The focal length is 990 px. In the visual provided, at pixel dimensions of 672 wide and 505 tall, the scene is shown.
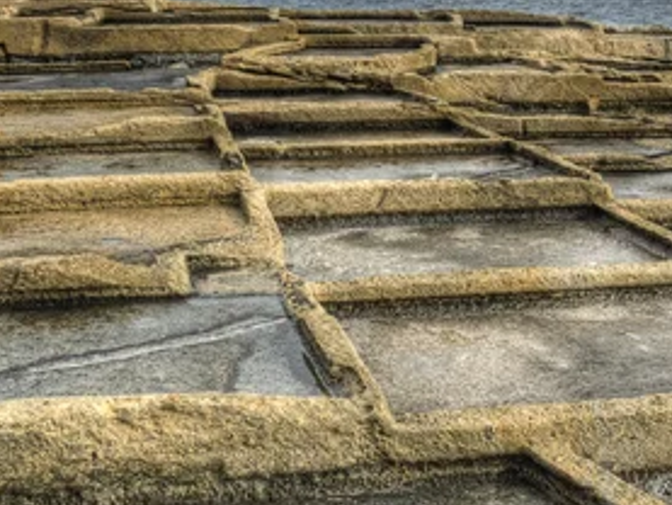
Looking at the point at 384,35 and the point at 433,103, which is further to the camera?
the point at 384,35

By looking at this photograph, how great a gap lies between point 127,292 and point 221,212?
124 cm

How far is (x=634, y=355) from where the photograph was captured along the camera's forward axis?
377 cm

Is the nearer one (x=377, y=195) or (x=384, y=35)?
(x=377, y=195)

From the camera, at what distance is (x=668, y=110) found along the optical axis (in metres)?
9.61

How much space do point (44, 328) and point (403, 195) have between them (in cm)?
238

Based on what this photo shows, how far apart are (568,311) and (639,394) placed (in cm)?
83

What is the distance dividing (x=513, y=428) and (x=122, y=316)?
166 cm

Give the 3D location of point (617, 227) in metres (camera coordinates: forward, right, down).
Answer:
(5.43, 1.49, -0.13)

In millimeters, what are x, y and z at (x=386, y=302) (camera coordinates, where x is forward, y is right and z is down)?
(4189, 210, 211)

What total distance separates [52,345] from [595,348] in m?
2.04

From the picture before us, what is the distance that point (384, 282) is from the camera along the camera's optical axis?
4.20m

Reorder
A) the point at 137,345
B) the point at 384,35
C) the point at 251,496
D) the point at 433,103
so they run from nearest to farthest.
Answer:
the point at 251,496
the point at 137,345
the point at 433,103
the point at 384,35

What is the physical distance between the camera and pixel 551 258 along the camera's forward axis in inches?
193

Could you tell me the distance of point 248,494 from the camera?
9.51 feet

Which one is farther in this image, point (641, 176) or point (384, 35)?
point (384, 35)

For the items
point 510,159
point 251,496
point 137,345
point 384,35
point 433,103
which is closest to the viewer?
point 251,496

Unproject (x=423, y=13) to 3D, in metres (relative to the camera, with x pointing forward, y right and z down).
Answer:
(15.38, 1.29, -3.57)

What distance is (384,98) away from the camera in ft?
29.6

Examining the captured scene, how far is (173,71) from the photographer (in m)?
10.4

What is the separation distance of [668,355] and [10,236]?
3.07m

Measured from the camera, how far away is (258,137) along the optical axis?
754 cm

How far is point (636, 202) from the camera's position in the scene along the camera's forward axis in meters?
5.74
